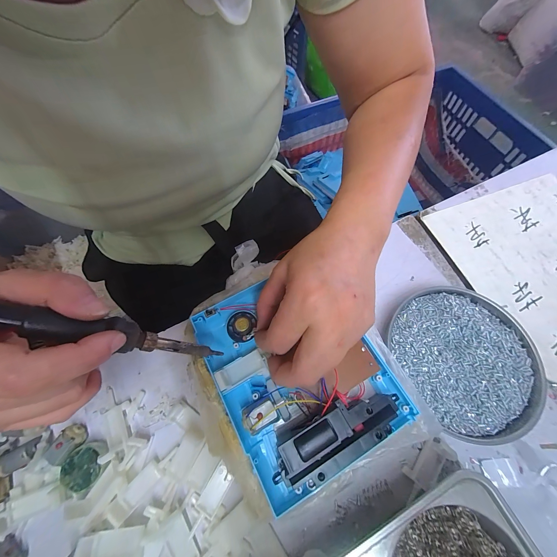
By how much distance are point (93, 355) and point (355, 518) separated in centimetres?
23.3

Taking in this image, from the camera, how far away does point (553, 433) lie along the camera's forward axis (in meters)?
0.225

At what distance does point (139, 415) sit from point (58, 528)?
98 millimetres

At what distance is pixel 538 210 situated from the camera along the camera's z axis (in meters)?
0.317

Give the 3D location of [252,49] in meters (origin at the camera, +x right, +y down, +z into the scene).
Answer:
(-0.019, -0.165, 0.176)

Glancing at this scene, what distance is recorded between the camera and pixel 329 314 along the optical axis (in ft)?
0.527

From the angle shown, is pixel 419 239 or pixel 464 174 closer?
pixel 419 239

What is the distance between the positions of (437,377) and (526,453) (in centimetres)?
9.8

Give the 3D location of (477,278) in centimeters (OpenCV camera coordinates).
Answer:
(22.3, 0.0, 27.4)

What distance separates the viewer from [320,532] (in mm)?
197

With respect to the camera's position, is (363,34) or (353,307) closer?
(353,307)

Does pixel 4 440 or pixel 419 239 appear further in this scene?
pixel 419 239

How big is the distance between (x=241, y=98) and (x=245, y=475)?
0.944ft

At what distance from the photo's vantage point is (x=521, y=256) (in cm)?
29.2

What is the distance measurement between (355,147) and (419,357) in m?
0.214

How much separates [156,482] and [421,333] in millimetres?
278

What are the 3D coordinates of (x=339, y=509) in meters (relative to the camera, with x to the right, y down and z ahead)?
(0.051, 0.192, 0.203)

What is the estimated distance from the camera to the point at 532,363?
226 millimetres

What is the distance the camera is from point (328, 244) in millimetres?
182

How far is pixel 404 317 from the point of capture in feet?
0.831

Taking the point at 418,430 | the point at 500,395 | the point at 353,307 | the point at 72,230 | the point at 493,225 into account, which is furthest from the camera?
the point at 72,230

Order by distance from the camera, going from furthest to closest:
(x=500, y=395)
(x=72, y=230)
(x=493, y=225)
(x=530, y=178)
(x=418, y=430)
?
(x=72, y=230) → (x=530, y=178) → (x=493, y=225) → (x=500, y=395) → (x=418, y=430)

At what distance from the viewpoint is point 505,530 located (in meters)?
0.169
